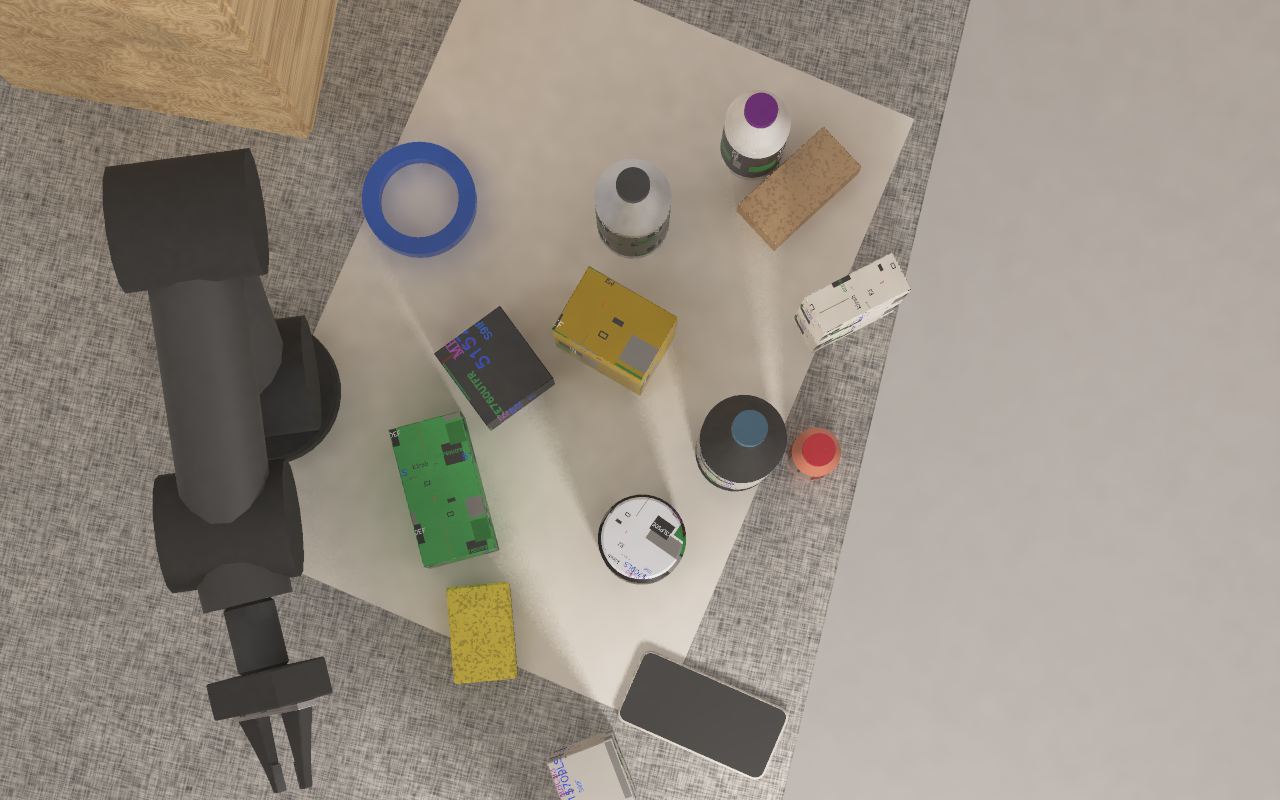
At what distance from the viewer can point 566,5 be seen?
93.78 inches

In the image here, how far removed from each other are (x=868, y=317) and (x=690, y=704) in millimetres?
401

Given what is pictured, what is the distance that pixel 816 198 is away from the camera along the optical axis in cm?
232.4

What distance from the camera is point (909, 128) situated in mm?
2373

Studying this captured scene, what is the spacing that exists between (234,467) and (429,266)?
356 millimetres

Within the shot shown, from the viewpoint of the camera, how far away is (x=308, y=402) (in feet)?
7.147

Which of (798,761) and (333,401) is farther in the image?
(798,761)

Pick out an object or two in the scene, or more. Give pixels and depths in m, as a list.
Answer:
- box [798,188]: 2.324 m
- jar [641,539]: 2.191 m

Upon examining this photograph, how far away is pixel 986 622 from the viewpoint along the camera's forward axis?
3.065 m

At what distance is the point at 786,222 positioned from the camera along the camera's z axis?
7.617ft

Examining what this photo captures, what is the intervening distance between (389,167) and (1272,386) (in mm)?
1294

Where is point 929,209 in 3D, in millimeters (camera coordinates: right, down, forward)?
(367, -241, 3110)

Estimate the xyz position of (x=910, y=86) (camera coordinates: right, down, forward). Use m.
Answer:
(0.262, -0.303, 2.377)

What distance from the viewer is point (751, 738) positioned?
231.3 centimetres

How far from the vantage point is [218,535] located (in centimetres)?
211.8

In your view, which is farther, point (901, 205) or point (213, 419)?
point (901, 205)

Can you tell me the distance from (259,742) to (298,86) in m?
0.595

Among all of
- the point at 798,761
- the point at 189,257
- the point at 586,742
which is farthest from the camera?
the point at 798,761
